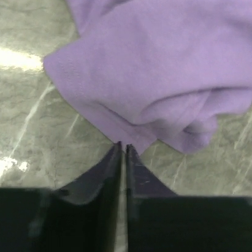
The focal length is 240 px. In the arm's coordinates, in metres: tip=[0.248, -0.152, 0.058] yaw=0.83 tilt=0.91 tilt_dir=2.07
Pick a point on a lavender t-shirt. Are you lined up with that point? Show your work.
Lavender t-shirt: at (195, 52)
Where the gripper would land if lowered vertically: (103, 140)
Offset right in the image: about 0.055 m
Offset up in the image: about 0.066 m
Image right, in the arm's axes = (cos(yaw), sin(yaw)) = (cos(0.83), sin(0.83)) = (0.675, 0.738)
Image up, in the arm's axes = (-sin(yaw), cos(yaw)) = (-0.738, 0.675)
Move = offset right * image right + offset up * image up = 0.055 * (0.675, 0.738) + 0.066 * (-0.738, 0.675) = (-0.012, 0.085) m
Goal = tip + move = (0.248, -0.152) + (-0.012, 0.085) = (0.236, -0.067) m
Distance to move = sqrt((-0.012)^2 + 0.085^2) = 0.086 m
Lined up (within 0.02 m)? 0.086 >= 0.02, so no
